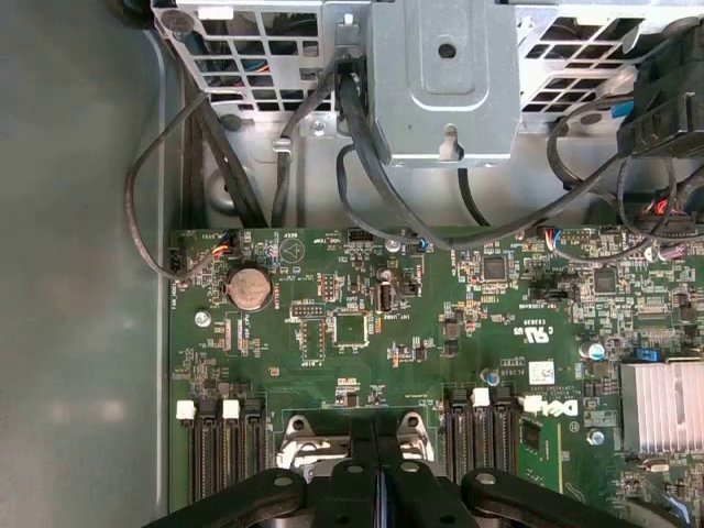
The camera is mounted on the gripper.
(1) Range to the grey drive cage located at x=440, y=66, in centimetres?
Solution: It's roughly 14.2 centimetres from the lens.
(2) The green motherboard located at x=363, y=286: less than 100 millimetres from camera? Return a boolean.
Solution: false
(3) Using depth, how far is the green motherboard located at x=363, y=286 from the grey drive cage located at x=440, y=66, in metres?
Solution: ~0.110 metres
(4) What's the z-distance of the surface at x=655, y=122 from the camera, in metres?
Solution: The depth is 0.163 metres.
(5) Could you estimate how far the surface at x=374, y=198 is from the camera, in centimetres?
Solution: Close to 23.5 centimetres.
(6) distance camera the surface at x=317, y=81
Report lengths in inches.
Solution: Maybe 7.8 inches.
